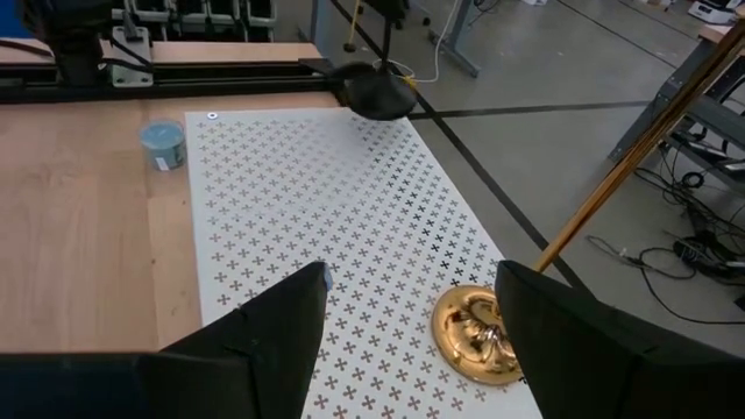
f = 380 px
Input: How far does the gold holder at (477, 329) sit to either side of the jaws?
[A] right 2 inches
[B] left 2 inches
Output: A
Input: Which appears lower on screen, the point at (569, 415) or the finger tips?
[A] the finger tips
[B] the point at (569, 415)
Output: B
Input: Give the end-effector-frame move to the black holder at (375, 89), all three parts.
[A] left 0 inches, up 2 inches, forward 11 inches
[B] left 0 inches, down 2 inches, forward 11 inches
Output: A
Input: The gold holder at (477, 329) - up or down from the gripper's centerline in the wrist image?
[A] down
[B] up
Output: A
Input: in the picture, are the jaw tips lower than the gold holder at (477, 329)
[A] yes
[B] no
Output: B
